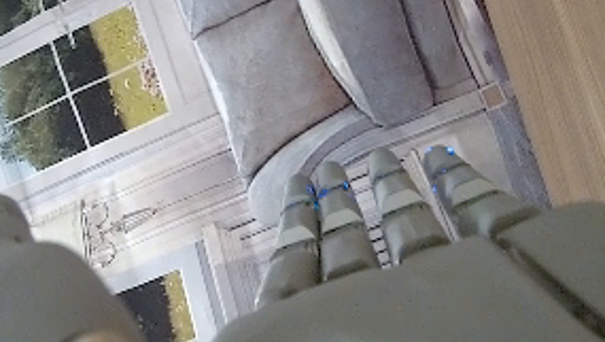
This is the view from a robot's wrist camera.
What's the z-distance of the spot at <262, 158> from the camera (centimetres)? 60.0 centimeters.
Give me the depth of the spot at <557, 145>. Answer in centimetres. 47.4 centimeters.
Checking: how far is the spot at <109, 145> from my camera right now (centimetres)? 63.4 centimeters.
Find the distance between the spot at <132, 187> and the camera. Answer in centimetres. 62.8 centimeters.
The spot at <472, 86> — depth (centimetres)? 57.0 centimeters.
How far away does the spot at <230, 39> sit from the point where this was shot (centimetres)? 60.8 centimeters.
